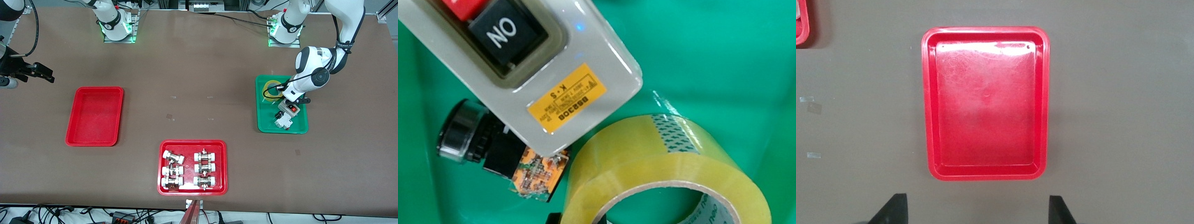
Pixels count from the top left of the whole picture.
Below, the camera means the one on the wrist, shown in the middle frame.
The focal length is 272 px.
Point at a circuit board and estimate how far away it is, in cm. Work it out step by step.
Position in the image: (501, 155)
Edge pixels: (444, 122), (560, 179)
Span in the image = √((560 - 444)² + (179 - 122)²) = 129 px
Physical span ≈ 6.5 cm
Distance from the camera = focal length × physical span / span in the image = 272 × 6.5 / 129 = 13.7 cm
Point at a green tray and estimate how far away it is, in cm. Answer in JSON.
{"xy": [732, 47], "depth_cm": 14.4}
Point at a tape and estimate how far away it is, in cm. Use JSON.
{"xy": [662, 200], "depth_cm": 18.4}
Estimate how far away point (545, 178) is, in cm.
14.6
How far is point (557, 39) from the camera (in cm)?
9.5
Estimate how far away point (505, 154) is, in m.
0.138
